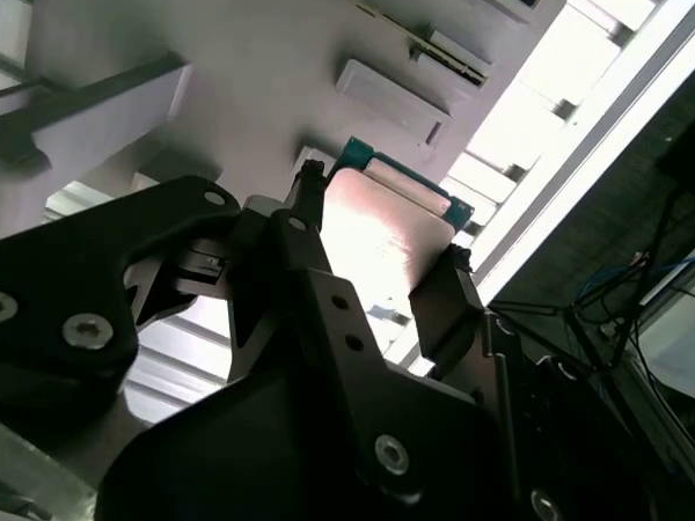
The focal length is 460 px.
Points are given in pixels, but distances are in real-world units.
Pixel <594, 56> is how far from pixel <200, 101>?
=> Around 19.8 centimeters.
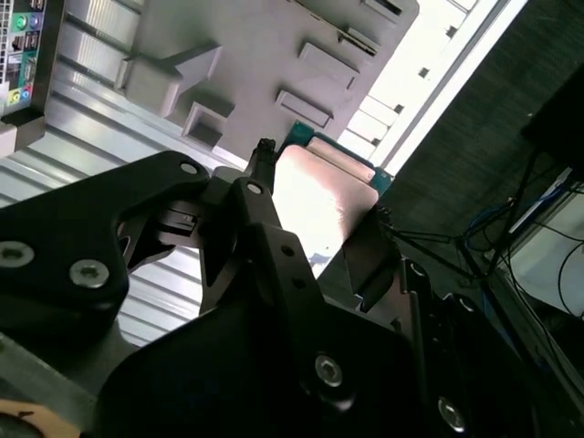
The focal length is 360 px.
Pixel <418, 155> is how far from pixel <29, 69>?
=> Around 115.8 centimeters.
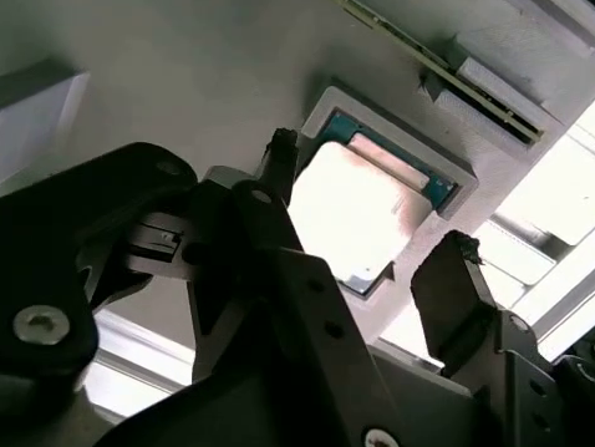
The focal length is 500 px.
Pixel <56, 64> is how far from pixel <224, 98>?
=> Around 5.5 centimeters.
